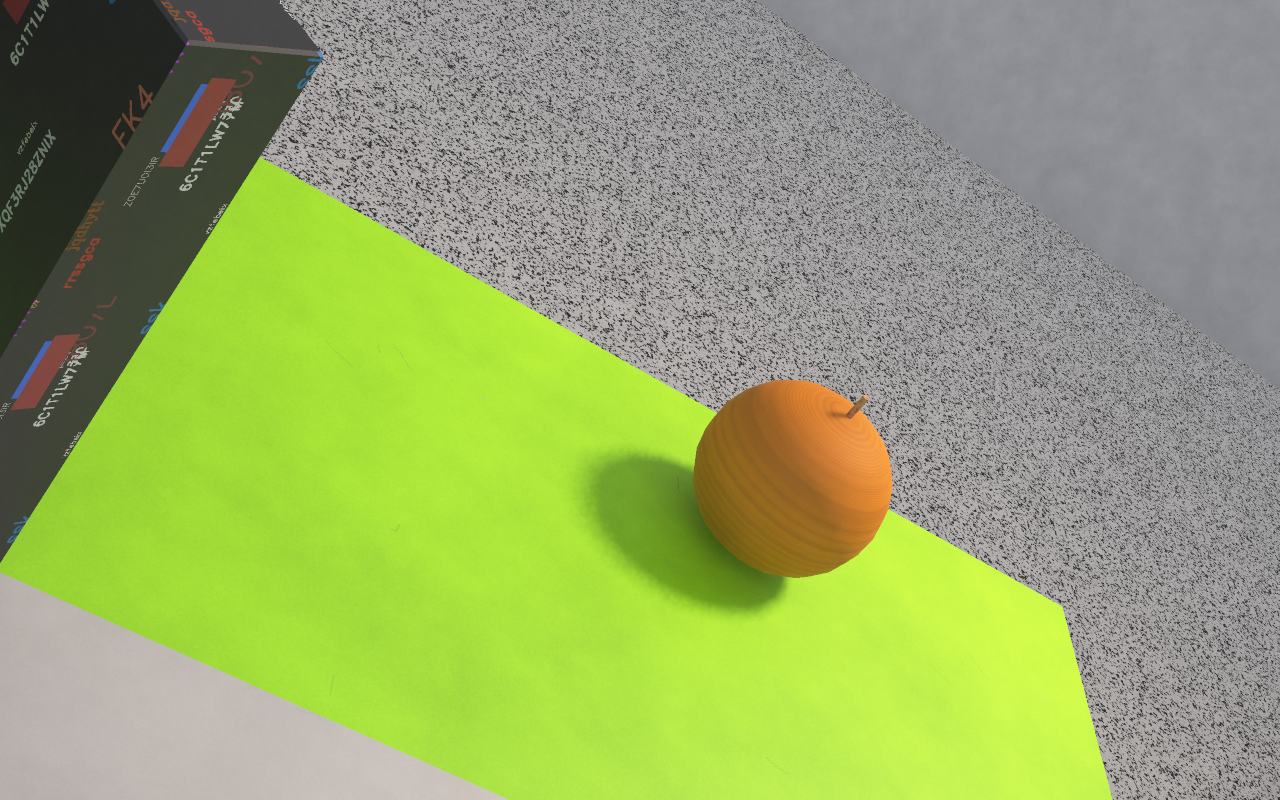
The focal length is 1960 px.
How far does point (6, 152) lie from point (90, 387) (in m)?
0.064

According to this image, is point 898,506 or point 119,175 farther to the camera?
point 898,506

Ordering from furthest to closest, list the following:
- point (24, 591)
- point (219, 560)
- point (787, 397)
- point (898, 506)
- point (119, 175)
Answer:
point (898, 506), point (787, 397), point (219, 560), point (24, 591), point (119, 175)

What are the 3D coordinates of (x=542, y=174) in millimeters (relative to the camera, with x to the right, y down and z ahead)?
(-124, -288, 2509)

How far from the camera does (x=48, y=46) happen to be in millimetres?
415

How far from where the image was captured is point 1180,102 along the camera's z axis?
344.8 centimetres

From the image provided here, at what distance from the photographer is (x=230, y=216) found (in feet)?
2.246

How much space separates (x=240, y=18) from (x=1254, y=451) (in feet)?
10.362

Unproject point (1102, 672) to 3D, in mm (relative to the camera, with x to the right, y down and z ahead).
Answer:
(576, 339, 2448)

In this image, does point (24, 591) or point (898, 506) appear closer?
point (24, 591)

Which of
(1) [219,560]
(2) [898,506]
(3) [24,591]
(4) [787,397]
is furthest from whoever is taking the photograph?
(2) [898,506]

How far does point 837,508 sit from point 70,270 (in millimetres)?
330

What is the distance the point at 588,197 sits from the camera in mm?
2540

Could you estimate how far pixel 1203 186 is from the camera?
3514 mm

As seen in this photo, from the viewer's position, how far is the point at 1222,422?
11.028ft

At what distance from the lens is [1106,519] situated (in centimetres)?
278.6

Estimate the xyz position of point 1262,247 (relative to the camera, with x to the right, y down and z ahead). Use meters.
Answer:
(1.125, -0.276, 3.550)

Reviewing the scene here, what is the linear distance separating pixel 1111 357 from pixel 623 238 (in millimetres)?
1108

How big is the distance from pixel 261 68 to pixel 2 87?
0.061 m

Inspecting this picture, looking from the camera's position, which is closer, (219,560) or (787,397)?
(219,560)

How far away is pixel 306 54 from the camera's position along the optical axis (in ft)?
1.366

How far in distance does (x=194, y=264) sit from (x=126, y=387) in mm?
77

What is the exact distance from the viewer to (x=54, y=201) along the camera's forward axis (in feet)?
1.372
